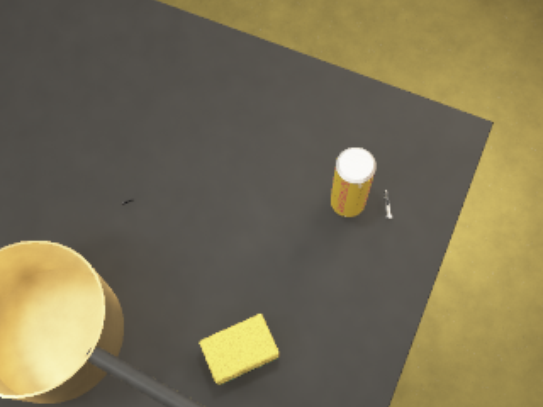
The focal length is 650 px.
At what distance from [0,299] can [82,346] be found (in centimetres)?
14.0

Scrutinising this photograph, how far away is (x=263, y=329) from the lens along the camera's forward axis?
88.2cm

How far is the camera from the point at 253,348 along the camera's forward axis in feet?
2.86

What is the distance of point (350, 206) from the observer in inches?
36.79

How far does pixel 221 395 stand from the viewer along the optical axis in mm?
889

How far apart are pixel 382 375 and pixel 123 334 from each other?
36.7 cm

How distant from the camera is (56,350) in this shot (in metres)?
0.91

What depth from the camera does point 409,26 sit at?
2.12 meters

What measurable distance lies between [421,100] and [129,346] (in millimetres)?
590

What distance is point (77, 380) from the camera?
821mm

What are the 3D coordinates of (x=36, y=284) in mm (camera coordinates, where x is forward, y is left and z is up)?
(950, 342, -118)

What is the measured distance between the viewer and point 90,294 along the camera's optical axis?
943 mm

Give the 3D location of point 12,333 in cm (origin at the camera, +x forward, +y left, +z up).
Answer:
(92.4, 36.6, -18.5)

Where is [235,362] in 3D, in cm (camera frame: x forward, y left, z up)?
(86.7, 4.8, -21.2)

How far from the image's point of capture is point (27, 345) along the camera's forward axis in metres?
0.92

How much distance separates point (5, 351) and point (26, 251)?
0.501 feet
